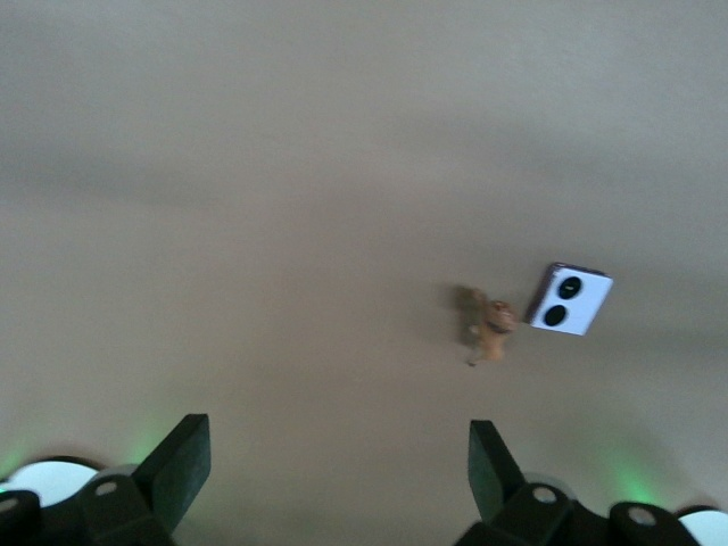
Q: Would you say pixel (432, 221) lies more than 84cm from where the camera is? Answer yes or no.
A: no
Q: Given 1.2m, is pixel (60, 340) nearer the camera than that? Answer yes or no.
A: yes
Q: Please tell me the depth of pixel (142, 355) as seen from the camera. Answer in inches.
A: approximately 20.8in
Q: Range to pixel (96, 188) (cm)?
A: approximately 43.4cm
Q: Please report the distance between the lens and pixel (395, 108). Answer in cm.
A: approximately 42.2cm
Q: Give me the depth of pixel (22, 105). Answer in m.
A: approximately 0.396m
